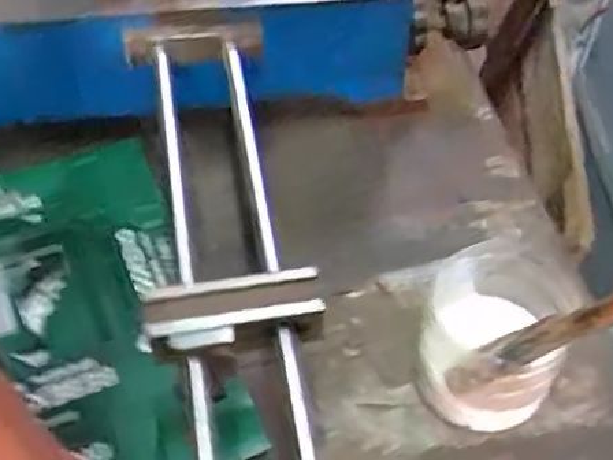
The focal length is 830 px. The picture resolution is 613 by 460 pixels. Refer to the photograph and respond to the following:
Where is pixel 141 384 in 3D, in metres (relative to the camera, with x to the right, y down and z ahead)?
(-0.106, 0.099, 0.539)

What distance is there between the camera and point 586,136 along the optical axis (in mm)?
862

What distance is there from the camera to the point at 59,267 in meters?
0.584

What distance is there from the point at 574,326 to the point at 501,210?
209mm

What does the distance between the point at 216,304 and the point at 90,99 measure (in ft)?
0.727

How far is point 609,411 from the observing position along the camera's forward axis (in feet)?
1.720

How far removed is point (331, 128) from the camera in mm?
720

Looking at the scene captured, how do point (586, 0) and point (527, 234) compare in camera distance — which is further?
point (586, 0)

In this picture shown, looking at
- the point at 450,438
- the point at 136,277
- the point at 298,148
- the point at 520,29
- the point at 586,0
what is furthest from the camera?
the point at 520,29

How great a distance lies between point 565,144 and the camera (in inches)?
35.57

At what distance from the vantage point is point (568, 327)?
0.444 metres

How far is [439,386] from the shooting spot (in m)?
0.505

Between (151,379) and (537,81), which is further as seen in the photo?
(537,81)

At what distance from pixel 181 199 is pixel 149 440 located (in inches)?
5.99

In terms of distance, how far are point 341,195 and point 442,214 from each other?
10.9cm

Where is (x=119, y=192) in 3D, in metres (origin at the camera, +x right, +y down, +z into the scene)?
(-0.140, -0.028, 0.630)

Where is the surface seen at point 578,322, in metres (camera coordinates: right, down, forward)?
(0.144, 0.049, 0.438)

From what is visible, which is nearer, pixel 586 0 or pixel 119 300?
pixel 119 300

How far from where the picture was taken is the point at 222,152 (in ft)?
2.155

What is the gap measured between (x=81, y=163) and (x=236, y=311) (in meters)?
0.256

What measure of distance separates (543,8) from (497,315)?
0.607m

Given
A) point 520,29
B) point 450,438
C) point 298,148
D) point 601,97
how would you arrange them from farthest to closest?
1. point 520,29
2. point 601,97
3. point 298,148
4. point 450,438

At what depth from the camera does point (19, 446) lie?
337mm
